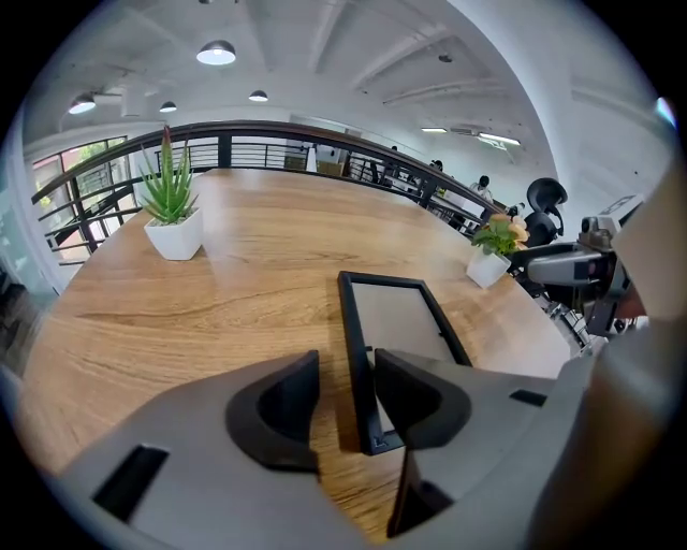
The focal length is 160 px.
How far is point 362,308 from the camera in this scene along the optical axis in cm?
14.5

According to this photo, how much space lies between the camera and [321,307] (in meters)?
0.144

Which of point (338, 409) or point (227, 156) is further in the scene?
point (227, 156)

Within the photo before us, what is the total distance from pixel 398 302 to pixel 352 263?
0.079 meters

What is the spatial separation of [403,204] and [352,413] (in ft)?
2.371

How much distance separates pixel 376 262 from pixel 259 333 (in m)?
0.171

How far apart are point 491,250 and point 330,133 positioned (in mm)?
816

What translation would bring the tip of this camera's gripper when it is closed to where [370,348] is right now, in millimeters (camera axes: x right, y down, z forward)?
(12, 3, 7)

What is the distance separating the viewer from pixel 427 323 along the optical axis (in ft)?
0.489

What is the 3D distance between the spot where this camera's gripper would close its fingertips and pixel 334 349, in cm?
1.7

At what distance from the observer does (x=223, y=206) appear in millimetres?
252

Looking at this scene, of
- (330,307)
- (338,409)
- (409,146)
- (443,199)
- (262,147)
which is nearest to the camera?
(338,409)

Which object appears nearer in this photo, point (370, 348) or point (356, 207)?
point (370, 348)

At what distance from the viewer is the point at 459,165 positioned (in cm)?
365.0

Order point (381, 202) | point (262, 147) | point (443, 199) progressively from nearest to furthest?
point (381, 202) < point (443, 199) < point (262, 147)

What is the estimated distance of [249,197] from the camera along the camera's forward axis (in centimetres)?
31.1

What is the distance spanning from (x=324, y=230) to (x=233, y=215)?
159 mm

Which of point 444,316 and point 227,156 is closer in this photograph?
point 444,316

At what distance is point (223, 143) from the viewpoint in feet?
1.747

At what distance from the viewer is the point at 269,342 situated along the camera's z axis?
10.7cm

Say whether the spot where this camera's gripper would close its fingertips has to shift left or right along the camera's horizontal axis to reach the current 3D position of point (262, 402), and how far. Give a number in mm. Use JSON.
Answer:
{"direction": "left", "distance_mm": 38}

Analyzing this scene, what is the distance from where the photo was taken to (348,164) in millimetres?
4807

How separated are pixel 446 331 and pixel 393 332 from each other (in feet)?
0.196

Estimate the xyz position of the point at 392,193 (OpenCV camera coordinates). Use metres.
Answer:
(0.259, -0.434, 0.803)

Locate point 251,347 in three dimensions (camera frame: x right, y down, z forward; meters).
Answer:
(-0.065, 0.052, 0.100)

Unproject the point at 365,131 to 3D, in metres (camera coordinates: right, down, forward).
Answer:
(0.705, -4.741, 4.335)

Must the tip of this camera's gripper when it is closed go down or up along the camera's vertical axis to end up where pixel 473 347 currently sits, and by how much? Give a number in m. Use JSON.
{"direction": "down", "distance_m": 0.029}
